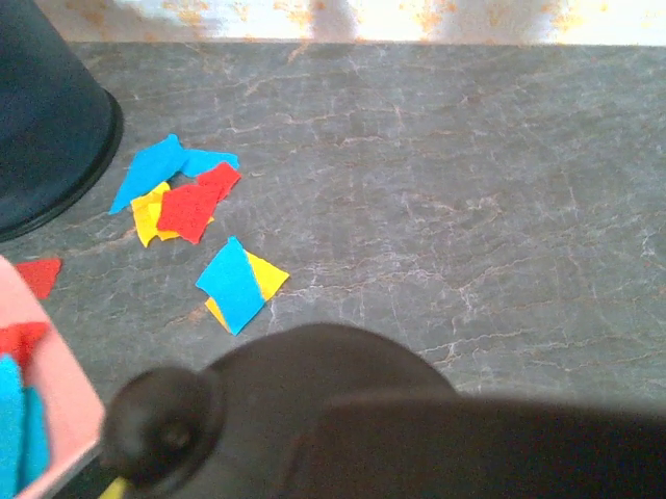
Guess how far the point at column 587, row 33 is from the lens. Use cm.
Roughly 41.4 cm from the viewpoint.
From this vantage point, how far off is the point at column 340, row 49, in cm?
The camera is 46.5 cm from the point at column 340, row 49.
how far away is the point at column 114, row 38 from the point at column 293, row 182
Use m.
roughly 0.381 m
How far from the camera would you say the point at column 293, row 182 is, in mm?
Maybe 377 mm.
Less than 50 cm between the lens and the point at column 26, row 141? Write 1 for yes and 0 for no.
1
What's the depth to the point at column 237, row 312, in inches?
Roughly 12.5 in from the viewpoint.
